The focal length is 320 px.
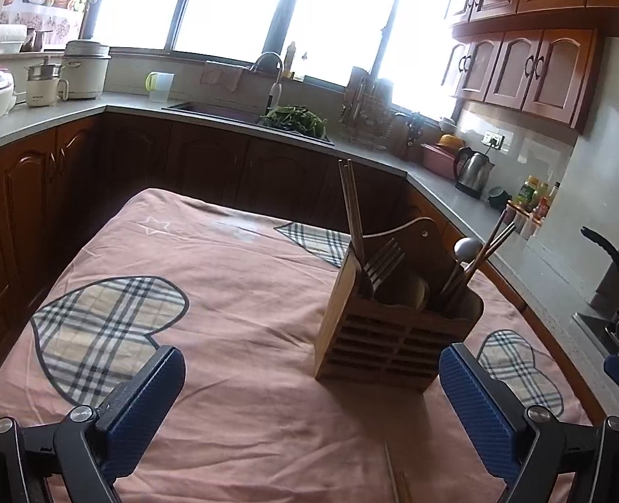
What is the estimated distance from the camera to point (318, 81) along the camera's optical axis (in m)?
1.76

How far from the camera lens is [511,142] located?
4.625 feet

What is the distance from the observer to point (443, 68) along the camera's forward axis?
1664 millimetres

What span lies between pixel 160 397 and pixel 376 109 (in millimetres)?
1775

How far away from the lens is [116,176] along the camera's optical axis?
1.30m

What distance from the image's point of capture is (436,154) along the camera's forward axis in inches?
66.01

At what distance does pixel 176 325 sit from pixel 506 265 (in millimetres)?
739

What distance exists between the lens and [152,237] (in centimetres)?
46.2

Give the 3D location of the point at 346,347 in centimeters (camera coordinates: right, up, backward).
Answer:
(3.7, -9.5, -31.2)

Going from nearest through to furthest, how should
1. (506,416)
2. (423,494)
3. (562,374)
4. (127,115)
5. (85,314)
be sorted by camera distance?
1. (506,416)
2. (423,494)
3. (85,314)
4. (562,374)
5. (127,115)

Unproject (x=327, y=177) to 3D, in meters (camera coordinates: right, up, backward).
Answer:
(0.078, 0.324, -1.399)

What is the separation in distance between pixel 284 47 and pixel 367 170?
104.9cm

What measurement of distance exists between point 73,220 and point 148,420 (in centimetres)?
146.8

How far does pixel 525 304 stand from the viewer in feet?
2.04

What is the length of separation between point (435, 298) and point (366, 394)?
13.2cm

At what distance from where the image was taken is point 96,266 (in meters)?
0.36

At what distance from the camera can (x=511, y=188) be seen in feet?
4.45

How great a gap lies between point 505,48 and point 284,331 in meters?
1.58

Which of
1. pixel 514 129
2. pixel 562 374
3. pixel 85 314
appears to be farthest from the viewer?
pixel 514 129

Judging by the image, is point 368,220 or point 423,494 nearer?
point 423,494

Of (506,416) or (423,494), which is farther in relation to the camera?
(423,494)

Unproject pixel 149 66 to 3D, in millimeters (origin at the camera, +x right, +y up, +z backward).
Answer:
(-963, 1119, -1550)

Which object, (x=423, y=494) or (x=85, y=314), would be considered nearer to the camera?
(x=423, y=494)
